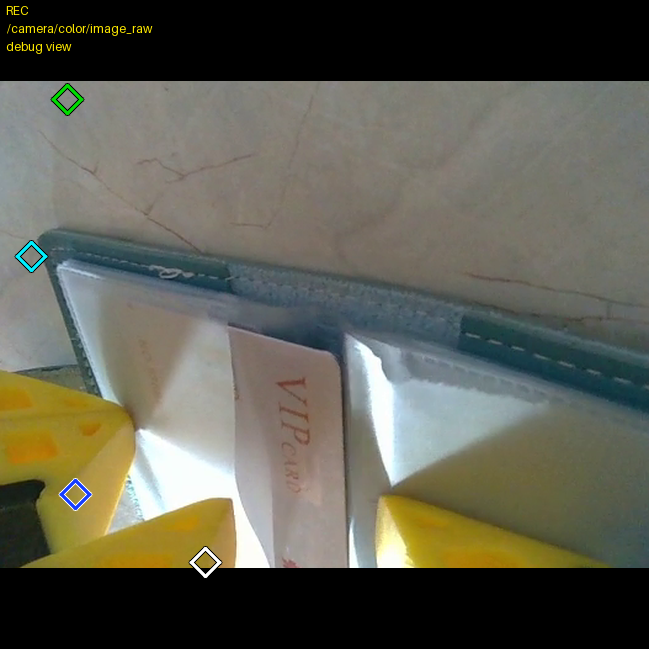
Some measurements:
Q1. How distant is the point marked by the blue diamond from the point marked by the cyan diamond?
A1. 6.6cm

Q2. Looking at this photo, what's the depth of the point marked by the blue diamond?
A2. 9.3cm

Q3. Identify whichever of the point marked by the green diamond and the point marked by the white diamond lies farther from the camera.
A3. the point marked by the green diamond

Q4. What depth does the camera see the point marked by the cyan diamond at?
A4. 12.4cm

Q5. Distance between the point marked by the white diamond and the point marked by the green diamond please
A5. 8.7cm

